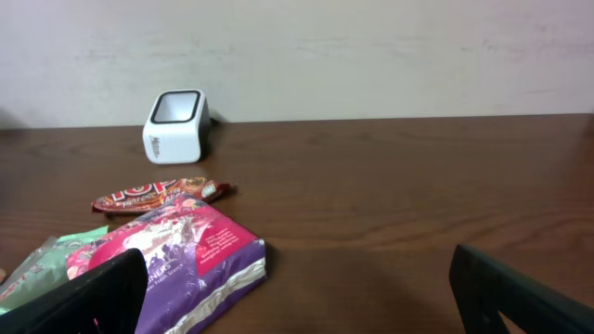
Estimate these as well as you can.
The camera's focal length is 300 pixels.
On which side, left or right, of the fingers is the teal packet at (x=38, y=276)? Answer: Confirmed: left.
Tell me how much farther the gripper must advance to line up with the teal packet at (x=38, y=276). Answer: The teal packet at (x=38, y=276): 0.116m.
